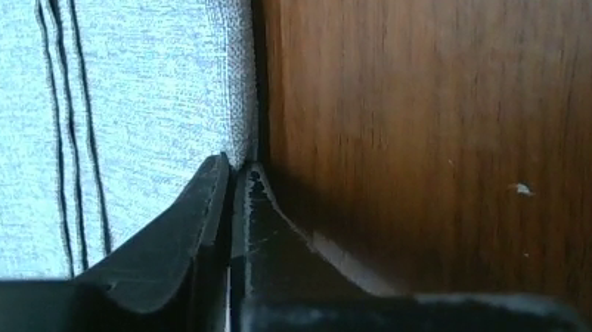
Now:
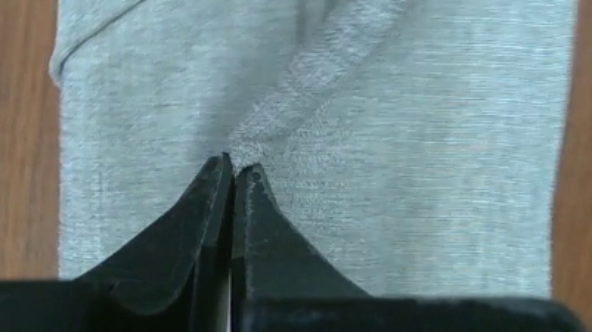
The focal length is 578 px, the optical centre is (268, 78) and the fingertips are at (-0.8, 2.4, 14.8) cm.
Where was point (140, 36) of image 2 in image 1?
out of view
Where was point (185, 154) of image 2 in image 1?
[9, 126]
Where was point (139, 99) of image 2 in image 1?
out of view
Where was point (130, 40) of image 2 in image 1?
out of view
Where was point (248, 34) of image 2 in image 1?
[26, 25]
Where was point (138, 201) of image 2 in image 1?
out of view
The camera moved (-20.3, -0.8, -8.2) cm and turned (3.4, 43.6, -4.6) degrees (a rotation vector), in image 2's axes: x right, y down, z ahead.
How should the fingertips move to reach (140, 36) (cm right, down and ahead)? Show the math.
Match in image 1: out of view, so can't triangulate
Estimated depth: about 17.4 cm
Right of the camera = (x - centre x) * depth / focal length = (140 - 268) * 17.4 / 578 = -3.9 cm
Down from the camera = (y - centre y) * depth / focal length = (36 - 78) * 17.4 / 578 = -1.3 cm
From the fingertips = (right, down, depth) - fingertips = (-3.9, -1.3, 17.4) - (-0.8, 2.4, 14.8) = (-3.1, -3.7, 2.6) cm
Would the fingertips close on that exact spot? no
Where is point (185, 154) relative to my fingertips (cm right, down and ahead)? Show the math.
Match in image 1: (9, 126)
Lens distortion: small
With the camera's turn undone = (9, 126) rotated by (-3.4, -43.6, 4.6) degrees = (-1173, 170)
Disparity in x = -1173 - 185 = -1358 px
Pixels from centre = -1173 - 268 = -1441 px
Depth = (focal length * move right - pixels from centre * move ahead) / disparity = (578 * (-20.3) - (-1441) * (-8.2)) / (-1358) = (-11733.4 - 11816.2) / (-1358) = -23549.6 / (-1358) = 17.3 cm
Right of the camera = (x - centre x) * depth / focal length = (185 - 268) * 17.3 / 578 = -2.5 cm
Down from the camera = (y - centre y) * depth / focal length = (154 - 78) * 17.3 / 578 = 2.3 cm
From the fingertips = (right, down, depth) - fingertips = (-2.5, 2.3, 17.3) - (-0.8, 2.4, 14.8) = (-1.7, -0.1, 2.5) cm
Would the fingertips close on that exact spot? no
